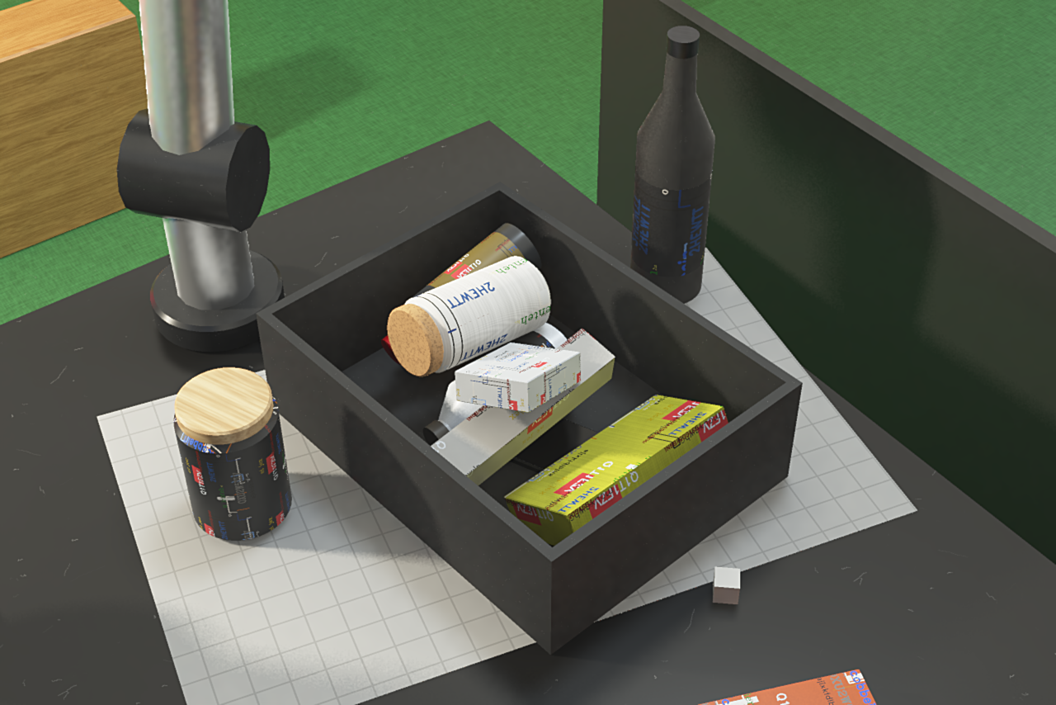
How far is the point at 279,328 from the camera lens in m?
1.44

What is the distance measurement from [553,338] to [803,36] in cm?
195.0

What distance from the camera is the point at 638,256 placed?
1624 mm

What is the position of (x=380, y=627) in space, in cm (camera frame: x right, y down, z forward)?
(-12.5, 23.3, 134.2)

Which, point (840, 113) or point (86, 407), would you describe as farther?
point (840, 113)

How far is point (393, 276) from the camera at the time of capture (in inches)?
61.05

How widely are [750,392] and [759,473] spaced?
0.07 meters

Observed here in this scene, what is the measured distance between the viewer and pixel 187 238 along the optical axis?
1.53m

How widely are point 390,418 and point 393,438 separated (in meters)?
0.02

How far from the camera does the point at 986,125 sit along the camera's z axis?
3.01 metres

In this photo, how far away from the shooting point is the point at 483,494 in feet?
4.24

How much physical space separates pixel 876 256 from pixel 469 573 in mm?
614

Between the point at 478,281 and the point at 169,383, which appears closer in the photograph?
the point at 478,281

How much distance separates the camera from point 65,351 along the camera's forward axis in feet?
5.25

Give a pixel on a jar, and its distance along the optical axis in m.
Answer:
[233, 453], 1.332 m

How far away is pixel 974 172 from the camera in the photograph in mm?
2896

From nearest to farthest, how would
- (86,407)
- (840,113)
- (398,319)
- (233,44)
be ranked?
(398,319), (86,407), (840,113), (233,44)

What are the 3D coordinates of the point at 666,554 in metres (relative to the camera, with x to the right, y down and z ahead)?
(0.120, 0.175, 1.374)
